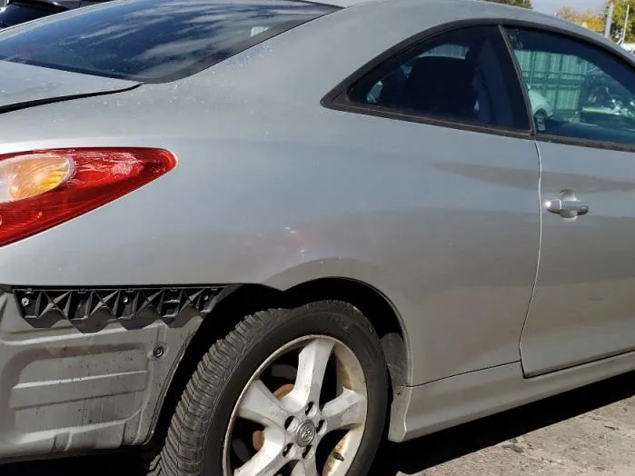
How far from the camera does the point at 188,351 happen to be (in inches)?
96.0

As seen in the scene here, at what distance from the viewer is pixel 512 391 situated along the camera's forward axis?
338cm

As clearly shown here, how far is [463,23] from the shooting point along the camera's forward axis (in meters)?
3.28

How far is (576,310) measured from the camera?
351cm

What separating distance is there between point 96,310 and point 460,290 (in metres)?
1.23

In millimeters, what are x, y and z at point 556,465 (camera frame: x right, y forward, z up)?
(877, 3712, -839)

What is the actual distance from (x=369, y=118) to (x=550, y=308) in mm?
1034

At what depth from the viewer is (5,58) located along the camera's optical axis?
2.96 meters

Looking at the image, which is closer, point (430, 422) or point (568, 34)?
point (430, 422)

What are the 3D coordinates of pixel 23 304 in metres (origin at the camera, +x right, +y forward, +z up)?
(-0.64, 2.10, -0.15)

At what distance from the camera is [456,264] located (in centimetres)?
297

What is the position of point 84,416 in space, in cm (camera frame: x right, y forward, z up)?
(-54, 226, -42)

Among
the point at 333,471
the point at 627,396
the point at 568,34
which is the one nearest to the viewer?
the point at 333,471

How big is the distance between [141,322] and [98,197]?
0.31 metres

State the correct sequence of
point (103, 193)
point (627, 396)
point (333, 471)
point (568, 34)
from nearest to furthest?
point (103, 193)
point (333, 471)
point (568, 34)
point (627, 396)

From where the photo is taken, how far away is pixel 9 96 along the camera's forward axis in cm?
227

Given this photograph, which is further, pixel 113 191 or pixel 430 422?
pixel 430 422

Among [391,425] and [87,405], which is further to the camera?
[391,425]

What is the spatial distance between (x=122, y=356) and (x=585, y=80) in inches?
90.5

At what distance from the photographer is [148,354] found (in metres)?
2.31

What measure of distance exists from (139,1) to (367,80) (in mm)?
1166

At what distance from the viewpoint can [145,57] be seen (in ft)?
9.17

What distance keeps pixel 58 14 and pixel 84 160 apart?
1.62m
